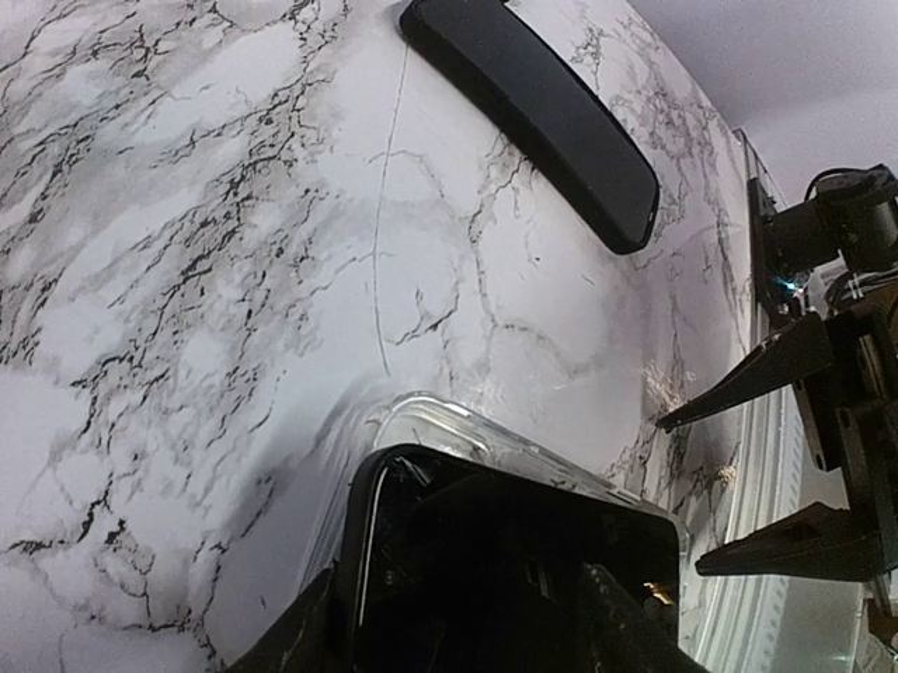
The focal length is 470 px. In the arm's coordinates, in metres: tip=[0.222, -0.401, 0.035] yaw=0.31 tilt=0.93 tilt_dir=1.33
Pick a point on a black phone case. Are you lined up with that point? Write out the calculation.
Black phone case: pixel (497, 62)
Where the gripper would land if lowered vertically: (444, 587)
Gap right in the image ~ 0.030 m
Gap up in the image ~ 0.192 m
Image right, in the arm's axes = (cos(yaw), sin(yaw)) = (cos(0.31), sin(0.31)) = (0.952, 0.305)
Image up, in the arm's axes = (-sin(yaw), cos(yaw)) = (-0.305, 0.952)
Move = gap right * image right + gap up * image up = 0.030 * (0.952, 0.305) + 0.192 * (-0.305, 0.952) = (-0.030, 0.192) m
New position = tip + move = (0.222, -0.401) + (-0.030, 0.192) = (0.192, -0.209) m
Length of the move = sqrt((-0.030)**2 + 0.192**2) = 0.194 m
Lined up (within 0.02 m)? 0.194 >= 0.02, so no
